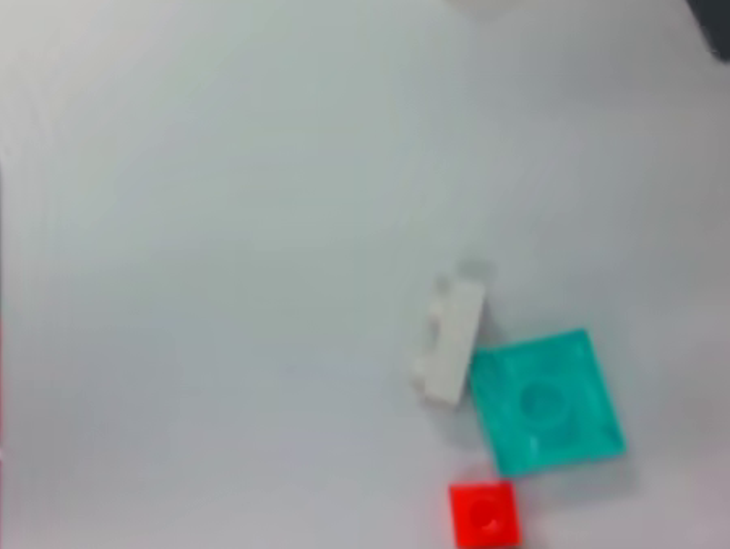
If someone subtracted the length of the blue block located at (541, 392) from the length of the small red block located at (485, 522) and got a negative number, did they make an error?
No
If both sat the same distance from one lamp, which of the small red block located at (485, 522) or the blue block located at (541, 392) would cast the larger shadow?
The blue block
